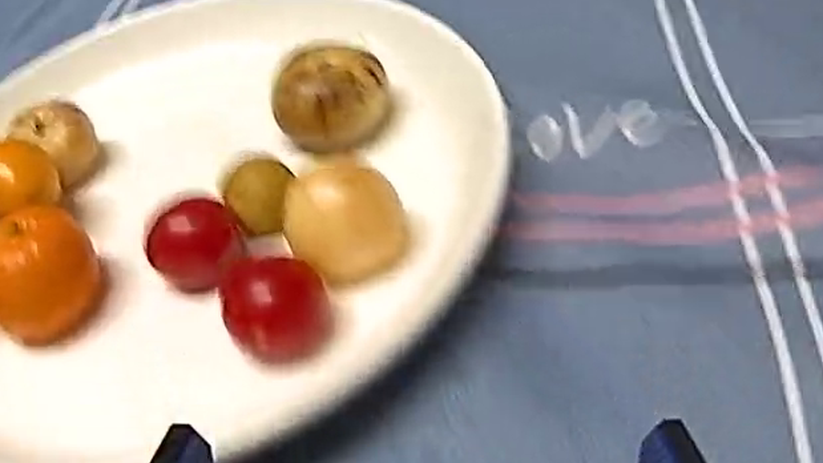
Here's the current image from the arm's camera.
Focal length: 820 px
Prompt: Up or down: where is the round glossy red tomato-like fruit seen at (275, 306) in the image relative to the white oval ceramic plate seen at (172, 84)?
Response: down

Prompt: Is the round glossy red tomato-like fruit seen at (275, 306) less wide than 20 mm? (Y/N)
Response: N

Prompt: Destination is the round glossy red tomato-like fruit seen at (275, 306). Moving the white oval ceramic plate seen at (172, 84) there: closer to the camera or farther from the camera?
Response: closer

